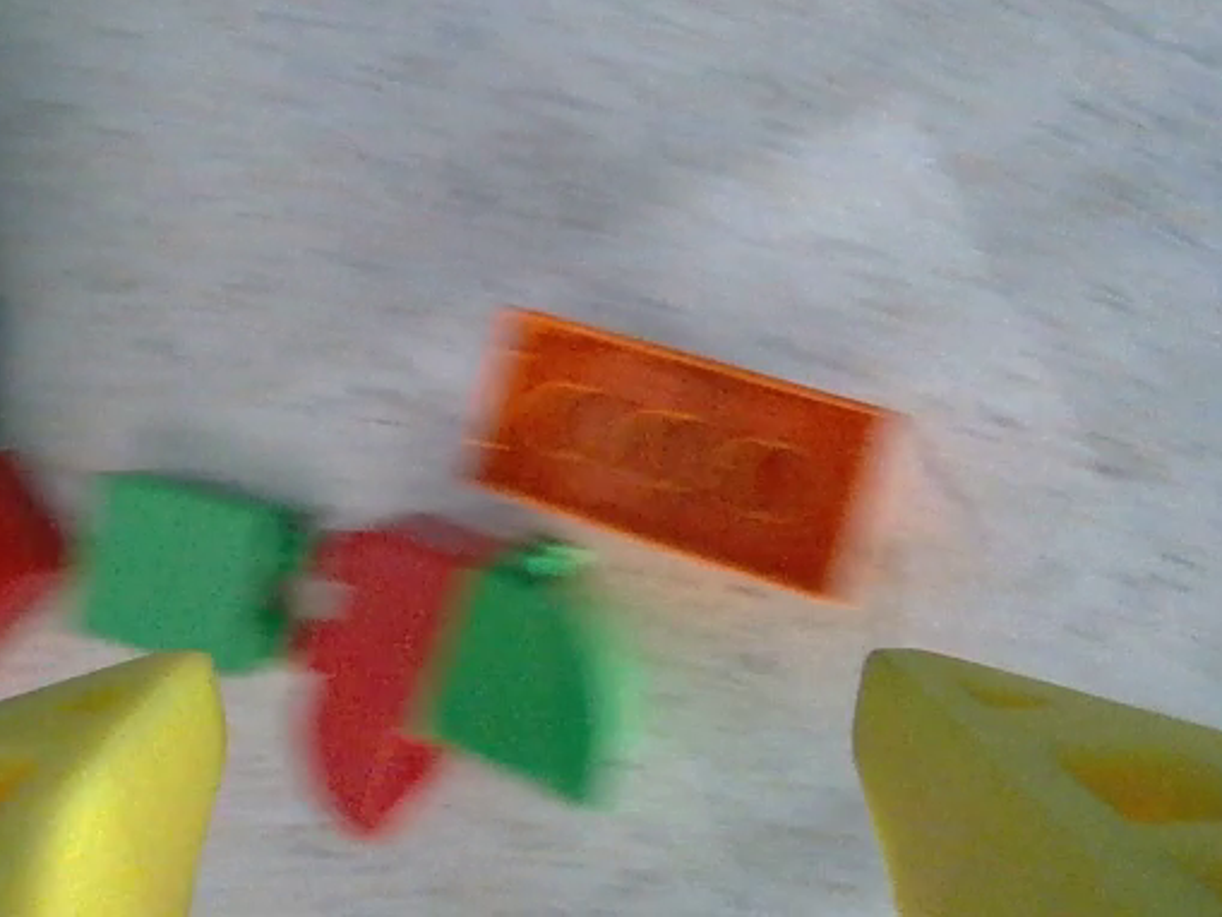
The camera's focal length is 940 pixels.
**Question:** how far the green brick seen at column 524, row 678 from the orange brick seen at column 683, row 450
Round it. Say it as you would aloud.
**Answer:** two inches

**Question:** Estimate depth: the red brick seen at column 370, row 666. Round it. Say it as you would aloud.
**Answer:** six inches

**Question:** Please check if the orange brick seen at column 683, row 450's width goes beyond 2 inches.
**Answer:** no

